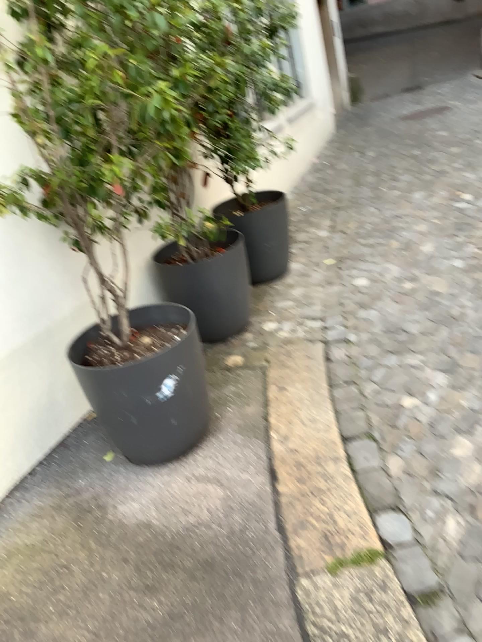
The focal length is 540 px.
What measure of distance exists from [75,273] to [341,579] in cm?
189

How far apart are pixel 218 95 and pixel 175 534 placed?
1.87 m

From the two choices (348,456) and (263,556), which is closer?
(263,556)

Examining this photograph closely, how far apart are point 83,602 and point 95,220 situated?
4.44 feet

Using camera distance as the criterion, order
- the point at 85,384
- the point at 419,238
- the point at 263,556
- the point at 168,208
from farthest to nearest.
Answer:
the point at 419,238, the point at 168,208, the point at 85,384, the point at 263,556

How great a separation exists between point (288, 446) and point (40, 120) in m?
1.60

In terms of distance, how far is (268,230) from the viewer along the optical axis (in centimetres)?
362

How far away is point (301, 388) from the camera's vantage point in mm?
2549

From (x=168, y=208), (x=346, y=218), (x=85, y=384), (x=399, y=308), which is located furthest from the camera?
(x=346, y=218)

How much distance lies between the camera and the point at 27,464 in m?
2.39

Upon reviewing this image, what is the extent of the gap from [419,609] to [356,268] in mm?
2474

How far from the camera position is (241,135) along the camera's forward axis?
277 centimetres

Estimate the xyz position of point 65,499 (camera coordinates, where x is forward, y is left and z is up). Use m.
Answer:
(2.19, 0.72, -0.74)

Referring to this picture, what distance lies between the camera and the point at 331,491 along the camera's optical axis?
1.93m

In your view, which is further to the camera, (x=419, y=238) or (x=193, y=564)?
(x=419, y=238)

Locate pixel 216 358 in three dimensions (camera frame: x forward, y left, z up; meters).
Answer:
(2.92, 0.14, -0.22)

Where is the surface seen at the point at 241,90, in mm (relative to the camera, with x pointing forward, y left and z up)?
(2980, 5, 1272)

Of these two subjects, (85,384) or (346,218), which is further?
(346,218)

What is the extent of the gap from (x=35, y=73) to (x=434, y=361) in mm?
2123

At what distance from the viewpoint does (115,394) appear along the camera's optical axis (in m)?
2.04

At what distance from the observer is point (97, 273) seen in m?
2.22

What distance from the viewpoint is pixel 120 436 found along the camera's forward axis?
2.18 meters

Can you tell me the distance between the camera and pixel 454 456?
6.38 ft
